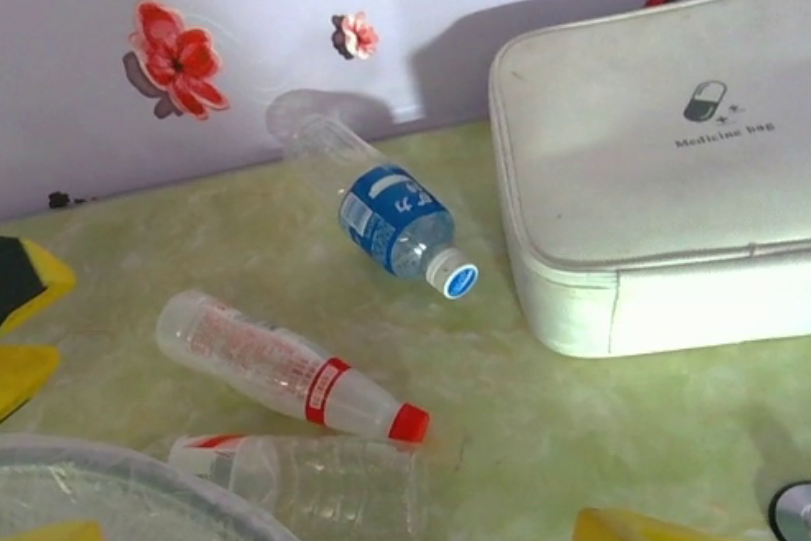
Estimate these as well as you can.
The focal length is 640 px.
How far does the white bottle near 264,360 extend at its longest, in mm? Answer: 205
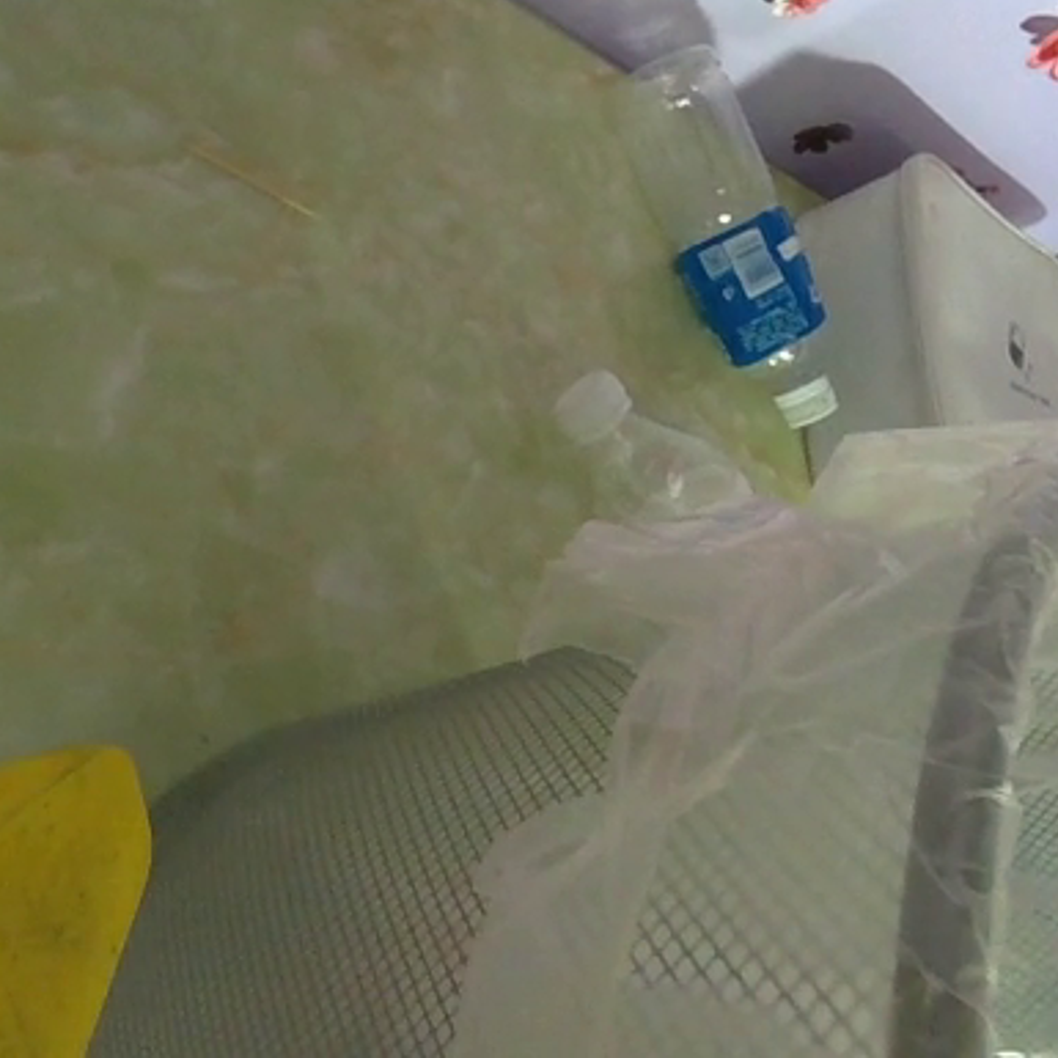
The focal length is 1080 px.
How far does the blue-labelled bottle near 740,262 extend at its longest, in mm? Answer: 208
